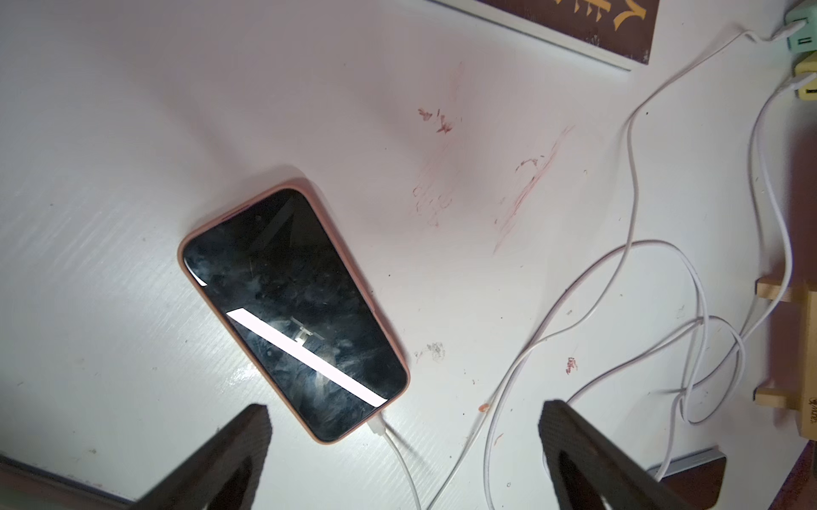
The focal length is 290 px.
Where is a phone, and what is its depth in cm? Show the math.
Position in the image: (268, 266)
Edge pixels: (232, 210), (375, 412)
Size in pixels = √((375 - 232)² + (412 - 210)²) = 247 px
True size ≈ 14.9 cm
Distance from the camera = focal length · true size / size in pixels = 290 · 14.9 / 247 = 17.5 cm
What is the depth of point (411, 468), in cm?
22.6
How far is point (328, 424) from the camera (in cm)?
18.9
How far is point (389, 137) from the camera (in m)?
0.18
